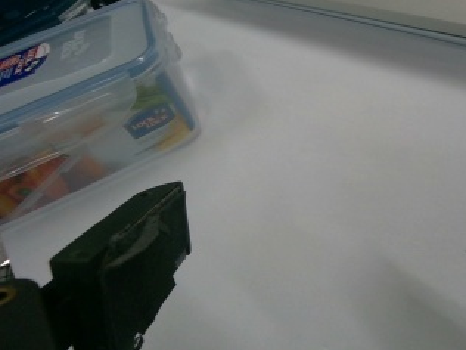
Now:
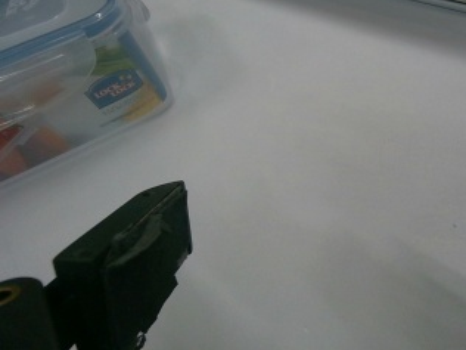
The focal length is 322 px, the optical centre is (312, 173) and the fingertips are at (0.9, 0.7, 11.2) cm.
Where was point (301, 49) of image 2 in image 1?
[320, 82]
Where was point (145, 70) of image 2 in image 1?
[177, 104]
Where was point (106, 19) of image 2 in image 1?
[147, 62]
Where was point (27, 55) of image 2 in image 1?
[79, 94]
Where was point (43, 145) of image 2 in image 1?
[84, 172]
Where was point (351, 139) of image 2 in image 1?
[365, 164]
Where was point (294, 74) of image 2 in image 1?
[312, 105]
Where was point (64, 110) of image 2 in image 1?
[105, 140]
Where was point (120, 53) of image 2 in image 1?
[156, 90]
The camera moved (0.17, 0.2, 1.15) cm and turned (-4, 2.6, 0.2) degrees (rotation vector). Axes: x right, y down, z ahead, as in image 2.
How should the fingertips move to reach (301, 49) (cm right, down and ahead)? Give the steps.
Match in image 1: (320, 82)
Lens distortion: small
With the camera's turn undone = (320, 82) rotated by (4, -2.6, -0.2) degrees = (305, 57)
Parallax in y = 57 - 49 = 8 px, too small to triangulate
Depth by eye ≈ 22.6 cm
Right of the camera = (x - centre x) × depth / focal length = (301 - 312) × 22.6 / 322 = -0.8 cm
Down from the camera = (y - centre y) × depth / focal length = (49 - 173) × 22.6 / 322 = -8.7 cm
From the fingertips = (right, down, depth) - fingertips = (-0.8, -8.7, 22.6) - (0.9, 0.7, 11.2) = (-1.7, -9.4, 11.4) cm
Between the fingers? no
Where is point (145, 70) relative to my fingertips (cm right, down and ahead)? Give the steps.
Match in image 1: (177, 104)
Lens distortion: small
With the camera's turn undone = (177, 104) rotated by (4, -2.6, -0.2) degrees = (157, 79)
Parallax in x = 157 - 145 = 12 px
Pixels from centre = 157 - 312 = -155 px
Depth = (focal length × move right - pixels from centre × move ahead) / parallax = (322 × 0.17 - (-155) × 1.15) / 12 = (54.74 - (-178.25)) / 12 = 232.99 / 12 = 19.4 cm
Right of the camera = (x - centre x) × depth / focal length = (145 - 312) × 19.4 / 322 = -10.1 cm
Down from the camera = (y - centre y) × depth / focal length = (70 - 173) × 19.4 / 322 = -6.2 cm
From the fingertips = (right, down, depth) - fingertips = (-10.1, -6.2, 19.4) - (0.9, 0.7, 11.2) = (-11.0, -6.9, 8.2) cm
Between the fingers? no
